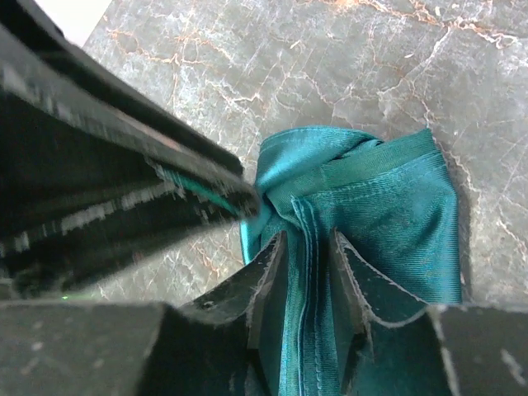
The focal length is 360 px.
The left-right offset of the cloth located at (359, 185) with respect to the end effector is 0.020m to the right.
